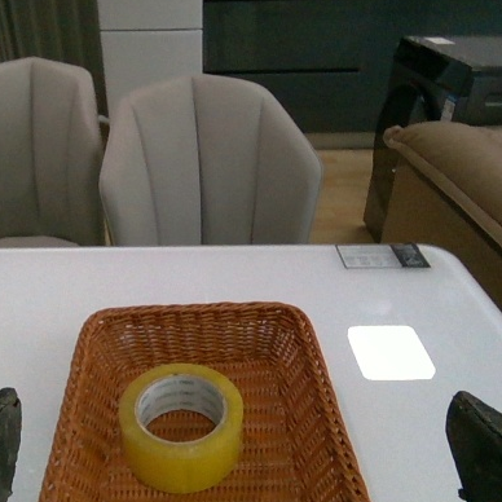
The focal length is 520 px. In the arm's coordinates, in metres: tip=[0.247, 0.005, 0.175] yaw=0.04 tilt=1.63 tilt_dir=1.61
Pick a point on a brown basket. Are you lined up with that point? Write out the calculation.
Brown basket: at (308, 492)
Spot straight below the gripper: below the picture
Error right in the picture ≈ 0.081 m
Error up in the picture ≈ 0.233 m
Picture right, in the arm's axes = (cos(yaw), sin(yaw)) = (cos(0.04), sin(0.04)) = (0.999, 0.040)
Picture up, in the arm's axes = (-sin(yaw), cos(yaw)) = (-0.040, 0.999)
Move = error right × picture right + error up × picture up = 0.081 × (0.999, 0.040) + 0.233 × (-0.040, 0.999) = (0.072, 0.236) m
Goal = tip + move = (0.247, 0.005) + (0.072, 0.236) = (0.319, 0.241) m
Distance to move = √(0.072² + 0.236²) = 0.247 m
Lined up (within 0.02 m)? 0.247 ≥ 0.02, so no
